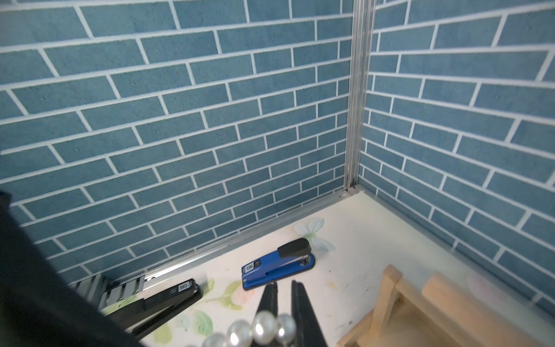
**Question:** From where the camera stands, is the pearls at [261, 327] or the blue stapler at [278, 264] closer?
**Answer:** The pearls.

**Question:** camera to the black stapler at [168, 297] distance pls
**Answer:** Around 36.3 cm.

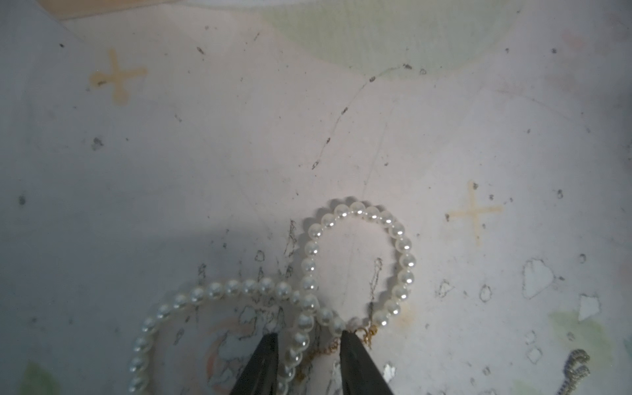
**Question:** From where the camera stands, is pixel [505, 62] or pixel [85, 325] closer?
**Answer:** Pixel [85, 325].

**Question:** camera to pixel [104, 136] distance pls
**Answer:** Around 9.8 cm.

